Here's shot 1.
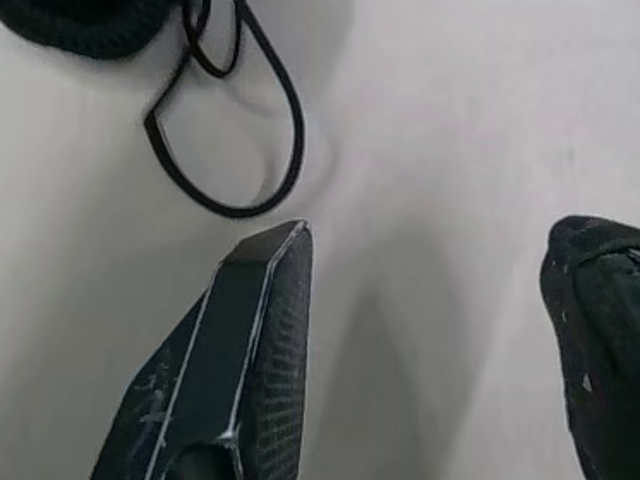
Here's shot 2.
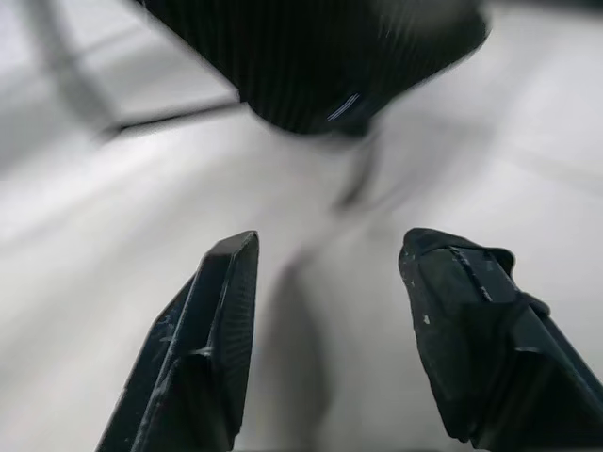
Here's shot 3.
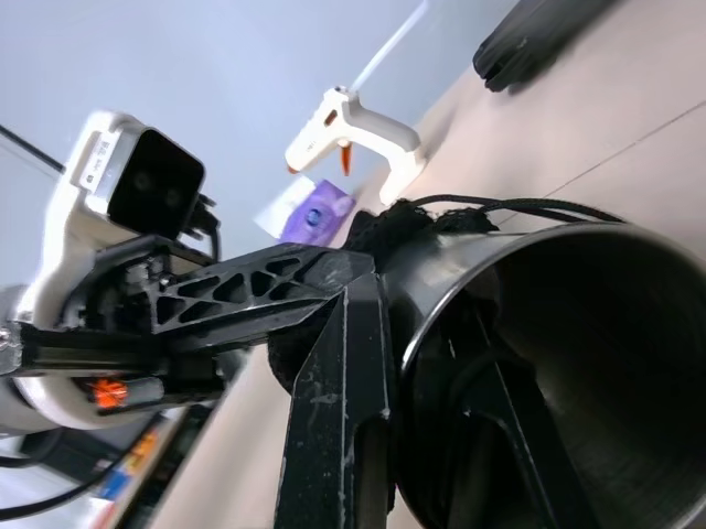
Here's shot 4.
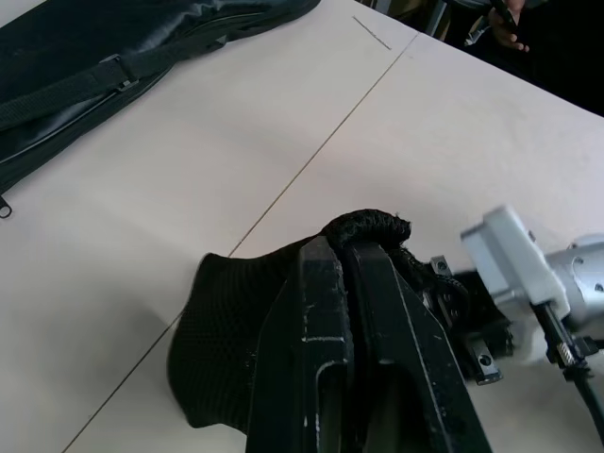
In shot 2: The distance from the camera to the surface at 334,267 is 11.6 centimetres.
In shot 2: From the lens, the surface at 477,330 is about 6.1 centimetres away.
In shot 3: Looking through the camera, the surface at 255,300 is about 11.0 centimetres away.
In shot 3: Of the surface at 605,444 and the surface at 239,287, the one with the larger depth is the surface at 239,287.
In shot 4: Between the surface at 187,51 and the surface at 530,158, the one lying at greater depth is the surface at 530,158.
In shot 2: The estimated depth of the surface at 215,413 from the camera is 6.4 centimetres.
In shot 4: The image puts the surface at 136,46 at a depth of 31.3 centimetres.
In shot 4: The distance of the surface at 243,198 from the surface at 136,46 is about 16.2 centimetres.
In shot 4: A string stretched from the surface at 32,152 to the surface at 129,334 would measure 14.7 centimetres.
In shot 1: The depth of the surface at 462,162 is 13.9 centimetres.
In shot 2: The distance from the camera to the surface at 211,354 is 6.0 centimetres.
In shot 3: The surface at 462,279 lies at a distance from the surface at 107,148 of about 15.4 centimetres.
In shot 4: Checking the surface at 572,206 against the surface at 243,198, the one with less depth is the surface at 243,198.
